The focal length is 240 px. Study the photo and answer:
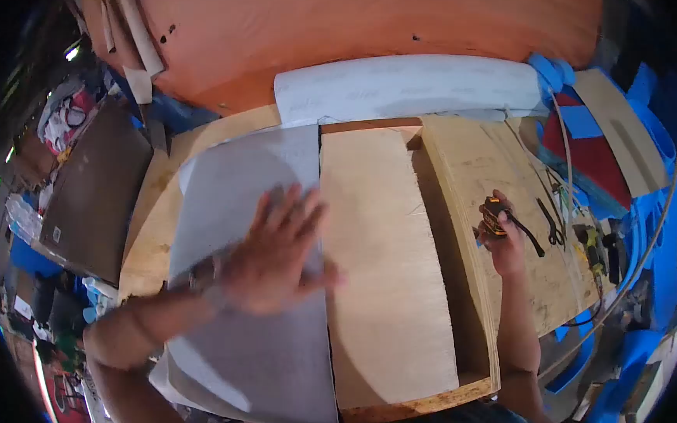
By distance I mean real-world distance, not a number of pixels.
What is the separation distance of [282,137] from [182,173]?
201mm

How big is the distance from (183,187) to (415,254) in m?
0.358

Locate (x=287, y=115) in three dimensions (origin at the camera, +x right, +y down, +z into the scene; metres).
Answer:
(-0.210, -0.385, 0.894)

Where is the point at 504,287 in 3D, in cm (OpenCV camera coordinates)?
(28.5, 13.4, 32.2)

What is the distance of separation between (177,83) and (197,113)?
0.216 meters

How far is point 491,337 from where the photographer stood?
192 millimetres

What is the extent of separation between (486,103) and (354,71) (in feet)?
1.999

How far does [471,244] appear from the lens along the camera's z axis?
24.4 centimetres

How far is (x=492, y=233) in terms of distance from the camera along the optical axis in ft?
1.102

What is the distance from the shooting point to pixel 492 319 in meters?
0.201

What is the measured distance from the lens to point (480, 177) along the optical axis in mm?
742

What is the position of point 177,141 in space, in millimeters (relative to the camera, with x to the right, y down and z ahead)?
(-929, -394, 1097)

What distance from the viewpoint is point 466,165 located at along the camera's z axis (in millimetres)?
790

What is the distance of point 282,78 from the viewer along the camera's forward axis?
819 mm

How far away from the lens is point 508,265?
305 mm

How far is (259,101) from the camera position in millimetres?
1037

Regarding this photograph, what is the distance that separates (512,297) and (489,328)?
0.168 m
